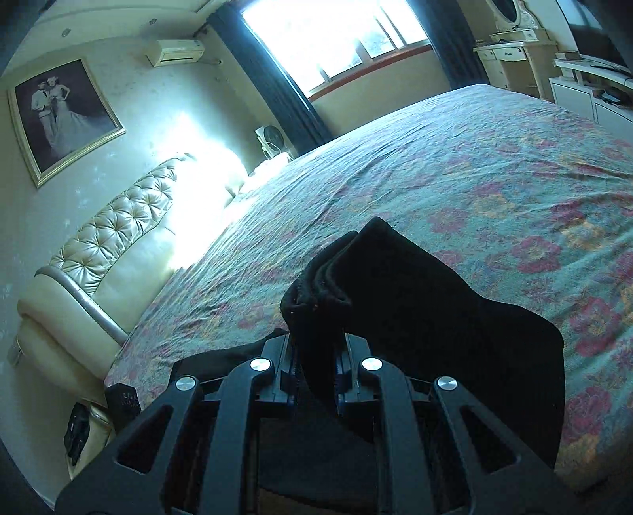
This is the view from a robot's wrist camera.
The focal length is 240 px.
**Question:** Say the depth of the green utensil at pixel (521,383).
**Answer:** I don't see any green utensil in this image.

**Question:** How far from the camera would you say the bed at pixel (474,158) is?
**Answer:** It's 46.3 cm away.

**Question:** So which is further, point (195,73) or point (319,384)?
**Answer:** That's point (195,73).

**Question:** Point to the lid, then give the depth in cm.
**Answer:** I don't see the lid anywhere in the frame.

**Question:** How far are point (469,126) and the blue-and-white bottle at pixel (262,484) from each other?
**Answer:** I don't see the blue-and-white bottle anywhere in the frame.

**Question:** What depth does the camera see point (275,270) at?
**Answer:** The camera is 57.5 cm from point (275,270).

